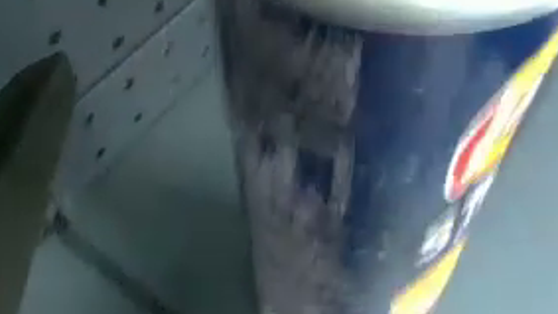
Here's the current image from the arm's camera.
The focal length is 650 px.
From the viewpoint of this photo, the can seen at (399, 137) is 4.4 in away.
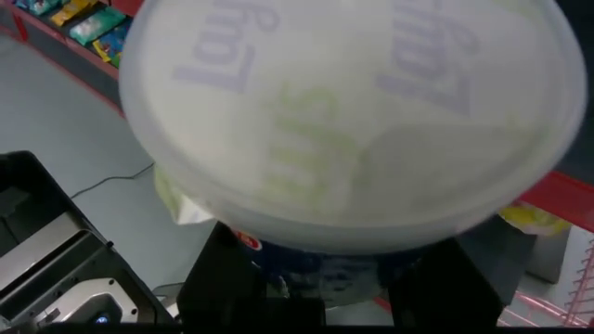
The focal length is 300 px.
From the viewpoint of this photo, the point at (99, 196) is 57.9 in away.
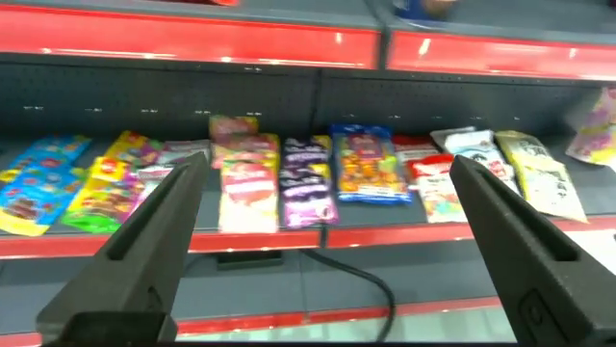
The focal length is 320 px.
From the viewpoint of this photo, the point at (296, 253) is 41.0 in away.
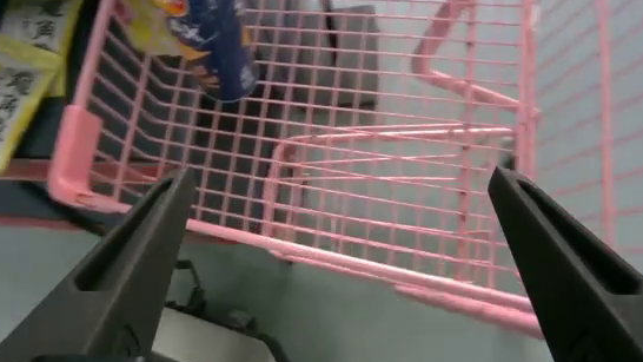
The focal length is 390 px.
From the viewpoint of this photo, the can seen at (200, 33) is 12.2 in away.
